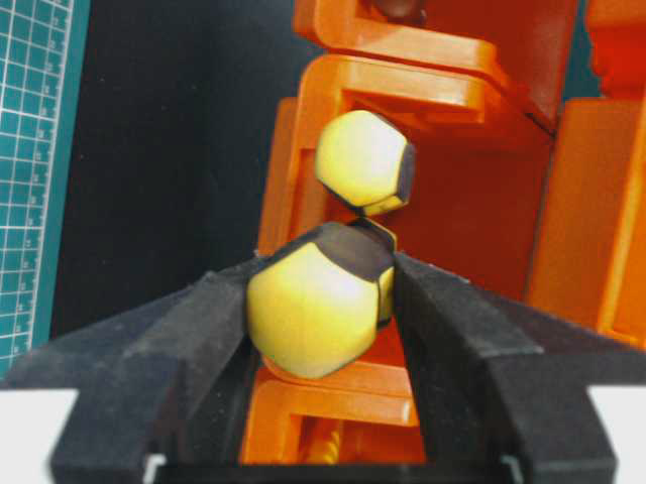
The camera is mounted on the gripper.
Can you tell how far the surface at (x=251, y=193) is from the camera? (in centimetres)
44.0cm.

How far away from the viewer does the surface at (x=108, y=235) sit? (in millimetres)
332mm.

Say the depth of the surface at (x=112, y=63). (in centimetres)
30.8cm.

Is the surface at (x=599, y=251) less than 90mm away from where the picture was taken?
No.

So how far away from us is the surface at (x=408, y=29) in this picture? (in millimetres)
195mm.

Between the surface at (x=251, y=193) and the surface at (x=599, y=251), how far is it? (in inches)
11.5in.

